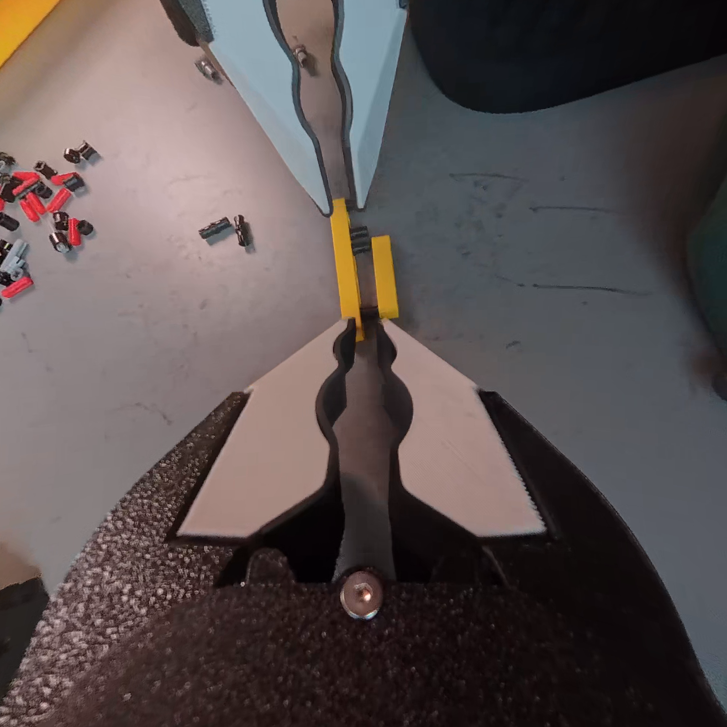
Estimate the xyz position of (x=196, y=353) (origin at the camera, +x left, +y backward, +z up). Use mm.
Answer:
(78, -175, 5)

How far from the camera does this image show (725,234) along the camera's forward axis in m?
0.12

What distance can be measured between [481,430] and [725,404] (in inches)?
4.28

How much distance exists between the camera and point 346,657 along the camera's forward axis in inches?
1.82

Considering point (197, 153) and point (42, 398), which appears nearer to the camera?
point (42, 398)

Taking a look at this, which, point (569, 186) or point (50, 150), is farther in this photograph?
point (50, 150)

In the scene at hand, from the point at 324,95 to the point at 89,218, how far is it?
0.15 m

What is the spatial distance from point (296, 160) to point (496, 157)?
0.310ft

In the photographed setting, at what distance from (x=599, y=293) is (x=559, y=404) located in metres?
0.05

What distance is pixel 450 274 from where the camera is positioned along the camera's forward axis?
6.31 inches

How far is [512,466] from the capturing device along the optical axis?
0.08 meters

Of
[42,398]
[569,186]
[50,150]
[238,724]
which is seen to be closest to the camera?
[238,724]

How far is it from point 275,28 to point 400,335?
4.18 inches

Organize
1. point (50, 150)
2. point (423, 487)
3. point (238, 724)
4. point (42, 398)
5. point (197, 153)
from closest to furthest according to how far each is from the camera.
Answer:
point (238, 724), point (423, 487), point (42, 398), point (197, 153), point (50, 150)

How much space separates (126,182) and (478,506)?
0.25 m

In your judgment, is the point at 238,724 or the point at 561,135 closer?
the point at 238,724

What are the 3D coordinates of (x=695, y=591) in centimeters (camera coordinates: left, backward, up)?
(-10.7, -11.5, -7.3)

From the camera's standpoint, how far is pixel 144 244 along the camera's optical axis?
0.20 m

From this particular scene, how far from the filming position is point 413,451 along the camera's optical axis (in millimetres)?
80

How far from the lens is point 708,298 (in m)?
0.13

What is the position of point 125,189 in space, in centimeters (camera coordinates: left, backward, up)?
(13.4, -21.1, 9.8)

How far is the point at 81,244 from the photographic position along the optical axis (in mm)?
207

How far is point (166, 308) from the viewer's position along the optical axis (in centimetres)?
18.5
